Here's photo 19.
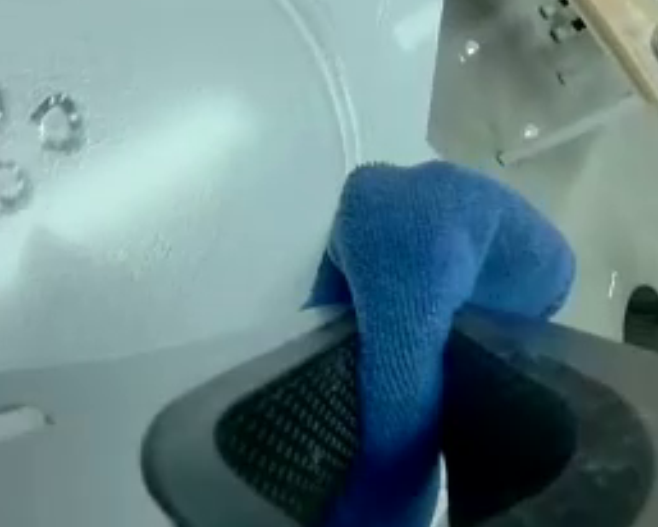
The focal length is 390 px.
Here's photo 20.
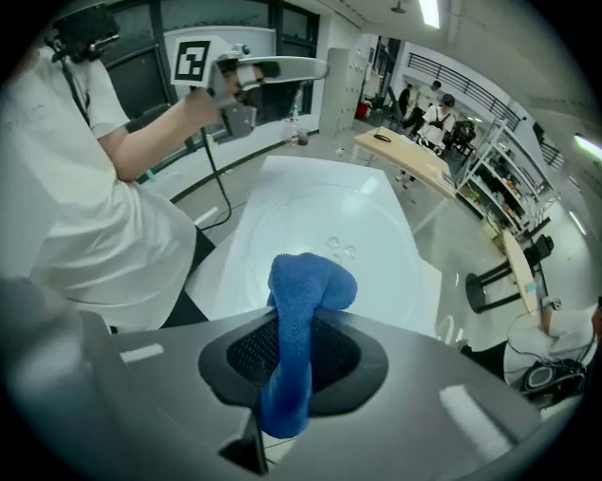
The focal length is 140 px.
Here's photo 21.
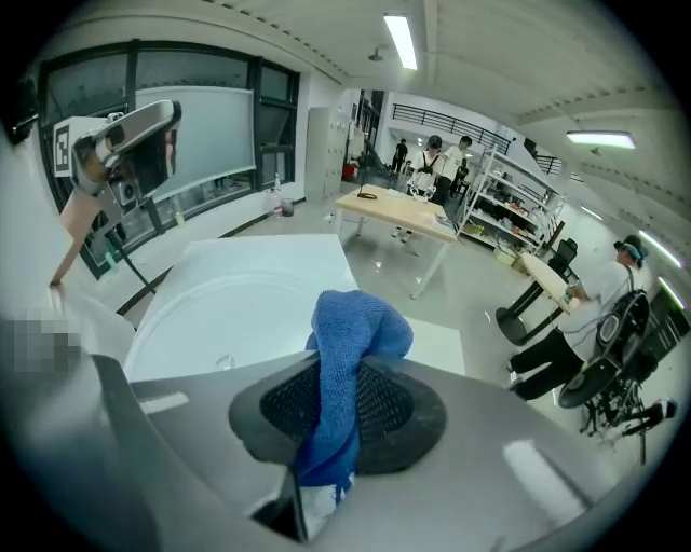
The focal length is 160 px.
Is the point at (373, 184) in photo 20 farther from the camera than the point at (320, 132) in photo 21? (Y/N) N
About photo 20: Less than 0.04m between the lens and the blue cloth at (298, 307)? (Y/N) N
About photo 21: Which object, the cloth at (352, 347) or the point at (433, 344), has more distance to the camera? the point at (433, 344)
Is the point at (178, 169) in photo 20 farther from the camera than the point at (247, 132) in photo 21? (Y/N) N
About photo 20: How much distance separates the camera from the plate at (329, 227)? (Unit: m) roughly 0.22m
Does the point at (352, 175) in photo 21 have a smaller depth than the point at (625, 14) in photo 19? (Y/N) N
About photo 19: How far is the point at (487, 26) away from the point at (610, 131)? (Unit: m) roughly 1.06m
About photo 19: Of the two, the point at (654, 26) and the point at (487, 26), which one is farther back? the point at (487, 26)
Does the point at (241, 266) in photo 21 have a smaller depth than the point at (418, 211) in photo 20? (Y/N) Y
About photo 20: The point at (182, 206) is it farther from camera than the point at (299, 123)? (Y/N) N
